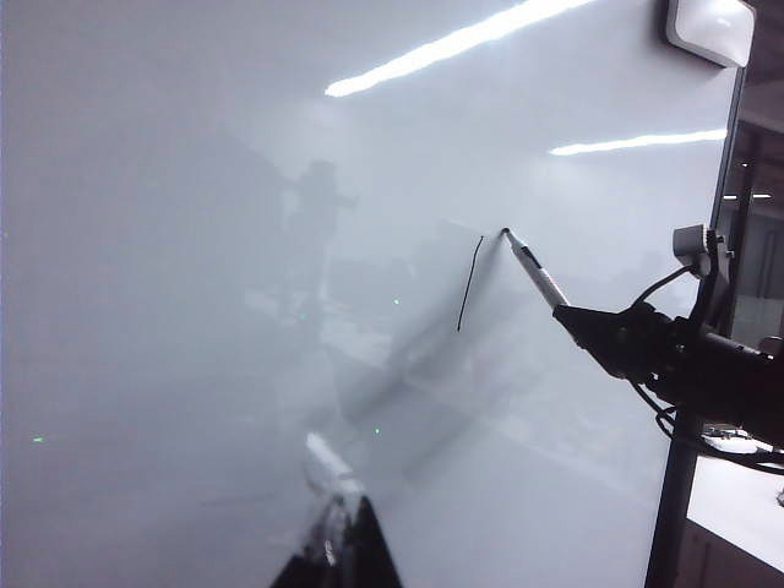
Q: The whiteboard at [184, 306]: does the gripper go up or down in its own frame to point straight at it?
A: Go down.
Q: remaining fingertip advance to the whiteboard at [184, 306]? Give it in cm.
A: About 29.2 cm, forward only.
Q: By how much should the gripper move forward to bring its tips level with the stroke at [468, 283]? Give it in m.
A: Approximately 0.401 m.
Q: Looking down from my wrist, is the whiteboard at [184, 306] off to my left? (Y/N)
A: Y
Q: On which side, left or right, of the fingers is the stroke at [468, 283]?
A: I'd say right.
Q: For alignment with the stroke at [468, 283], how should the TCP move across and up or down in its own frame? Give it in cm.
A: It's 6.8 cm right and 16.6 cm down.
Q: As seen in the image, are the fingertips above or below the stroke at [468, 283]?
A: The fingertips appear below the stroke at [468, 283] in the image.
